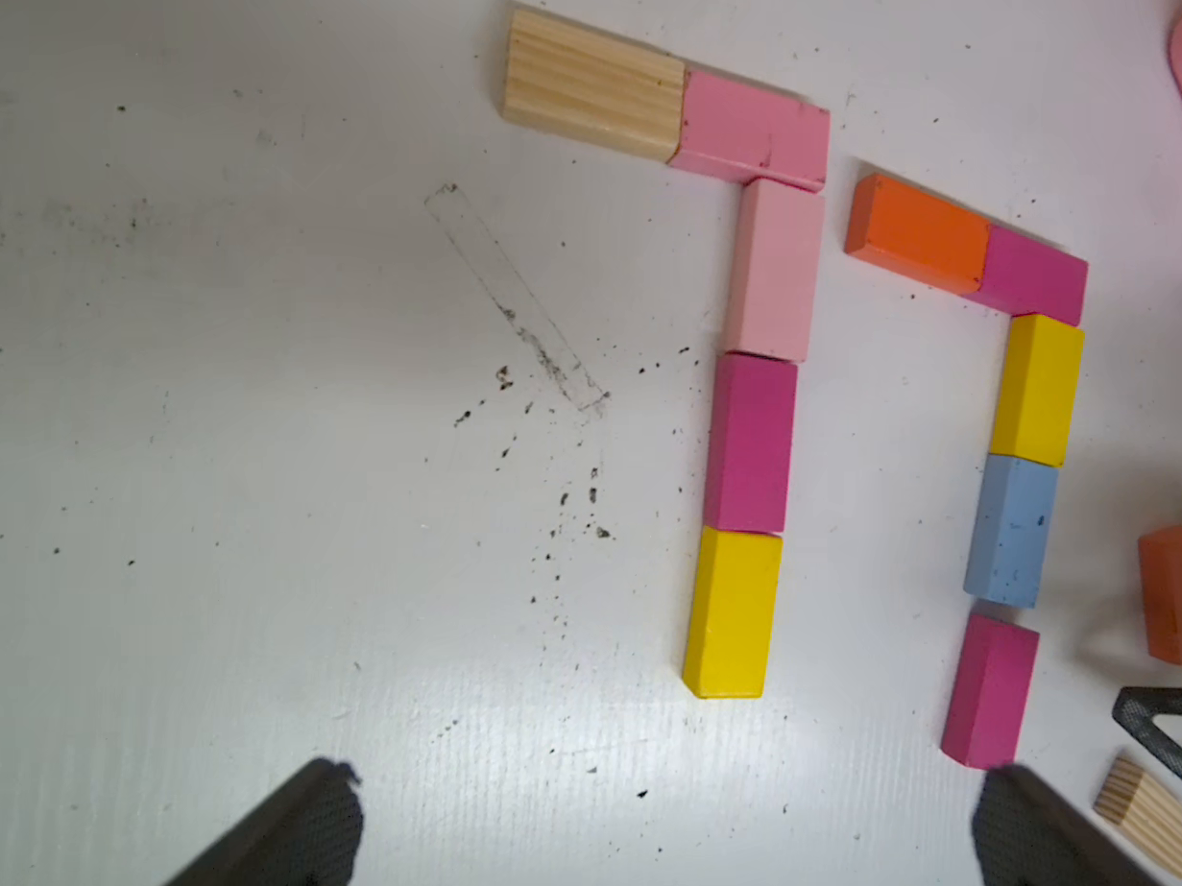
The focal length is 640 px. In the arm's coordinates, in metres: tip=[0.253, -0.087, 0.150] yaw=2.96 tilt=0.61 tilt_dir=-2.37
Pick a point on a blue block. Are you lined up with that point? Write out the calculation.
Blue block: pixel (1016, 483)
Spot straight below the gripper: (521, 594)
Offset right in the picture ≈ 0.211 m
Offset up in the picture ≈ 0.032 m
Picture right, in the arm's axes = (cos(yaw), sin(yaw)) = (cos(2.96), sin(2.96)) = (-0.984, 0.181)
Picture up, in the arm's axes = (-sin(yaw), cos(yaw)) = (-0.181, -0.984)
Move = offset right * picture right + offset up * picture up = 0.211 * (-0.984, 0.181) + 0.032 * (-0.181, -0.984) = (-0.213, 0.007) m
New position = tip + move = (0.253, -0.087) + (-0.213, 0.007) = (0.040, -0.080) m
Distance to move = sqrt((-0.213)^2 + 0.007^2) = 0.213 m
Lined up (within 0.02 m)? 0.213 >= 0.02, so no
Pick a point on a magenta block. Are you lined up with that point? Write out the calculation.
Magenta block: pixel (754, 387)
Spot straight below the gripper: (521, 594)
Offset right in the picture ≈ 0.082 m
Offset up in the picture ≈ 0.069 m
Picture right, in the arm's axes = (cos(yaw), sin(yaw)) = (cos(2.96), sin(2.96)) = (-0.984, 0.181)
Picture up, in the arm's axes = (-sin(yaw), cos(yaw)) = (-0.181, -0.984)
Move = offset right * picture right + offset up * picture up = 0.082 * (-0.984, 0.181) + 0.069 * (-0.181, -0.984) = (-0.093, -0.053) m
New position = tip + move = (0.253, -0.087) + (-0.093, -0.053) = (0.160, -0.140) m
Distance to move = sqrt((-0.093)^2 + (-0.053)^2) = 0.107 m
Lined up (within 0.02 m)? 0.107 >= 0.02, so no
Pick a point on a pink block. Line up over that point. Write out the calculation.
Pink block: pixel (754, 134)
Spot straight below the gripper: (521, 594)
Offset right in the picture ≈ 0.080 m
Offset up in the picture ≈ 0.155 m
Picture right, in the arm's axes = (cos(yaw), sin(yaw)) = (cos(2.96), sin(2.96)) = (-0.984, 0.181)
Picture up, in the arm's axes = (-sin(yaw), cos(yaw)) = (-0.181, -0.984)
Move = offset right * picture right + offset up * picture up = 0.080 * (-0.984, 0.181) + 0.155 * (-0.181, -0.984) = (-0.107, -0.138) m
New position = tip + move = (0.253, -0.087) + (-0.107, -0.138) = (0.146, -0.225) m
Distance to move = sqrt((-0.107)^2 + (-0.138)^2) = 0.175 m
Lined up before the move (within 0.02 m)? 0.175 >= 0.02, so no
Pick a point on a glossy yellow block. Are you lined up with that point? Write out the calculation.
Glossy yellow block: pixel (741, 559)
Spot straight below the gripper: (521, 594)
Offset right in the picture ≈ 0.078 m
Offset up in the picture ≈ 0.009 m
Picture right, in the arm's axes = (cos(yaw), sin(yaw)) = (cos(2.96), sin(2.96)) = (-0.984, 0.181)
Picture up, in the arm's axes = (-sin(yaw), cos(yaw)) = (-0.181, -0.984)
Move = offset right * picture right + offset up * picture up = 0.078 * (-0.984, 0.181) + 0.009 * (-0.181, -0.984) = (-0.078, 0.005) m
New position = tip + move = (0.253, -0.087) + (-0.078, 0.005) = (0.175, -0.082) m
Distance to move = sqrt((-0.078)^2 + 0.005^2) = 0.078 m
Lined up (within 0.02 m)? 0.078 >= 0.02, so no
